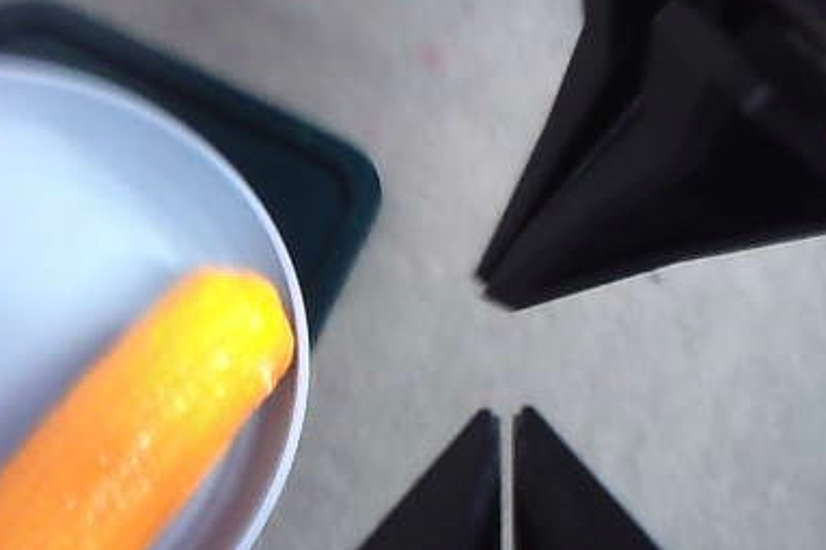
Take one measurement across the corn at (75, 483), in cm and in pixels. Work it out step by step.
True size ≈ 4.5 cm
Edges: (24, 444), (152, 543)
Size in pixels = √((152 − 24)² + (543 − 444)²) = 162 px
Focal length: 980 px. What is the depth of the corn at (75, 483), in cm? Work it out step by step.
Distance from the camera = focal length × true size / size in pixels = 980 × 4.5 / 162 = 27.2 cm
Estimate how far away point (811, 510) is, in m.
0.38
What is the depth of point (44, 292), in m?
0.33
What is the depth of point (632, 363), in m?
0.38
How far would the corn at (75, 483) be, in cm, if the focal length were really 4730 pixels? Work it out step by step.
Distance from the camera = focal length × true size / size in pixels = 4730 × 4.5 / 162 = 131.4 cm
